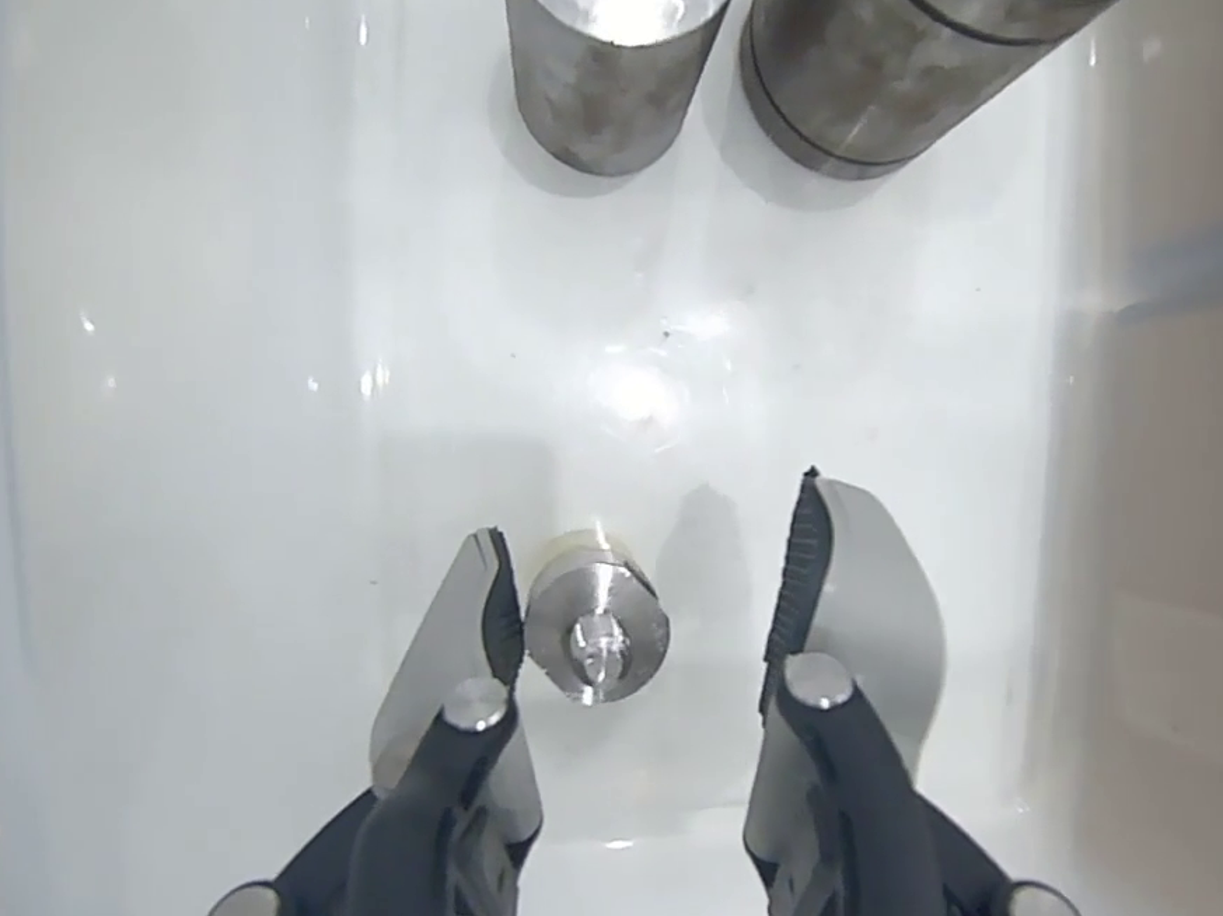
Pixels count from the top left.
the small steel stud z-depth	0.11 metres.
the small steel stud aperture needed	0.03 metres.
